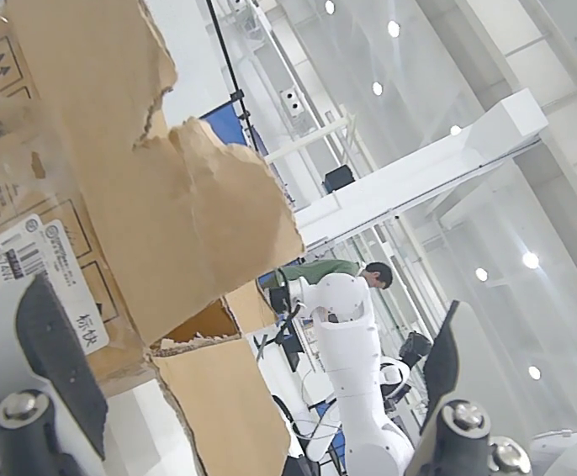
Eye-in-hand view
How far back from the lens is the spot at pixel (314, 87)?
735.0cm
How far back from the lens is the spot at pixel (375, 244)?
714.2cm
How far back from the lens is the spot at pixel (324, 298)?
72.5cm
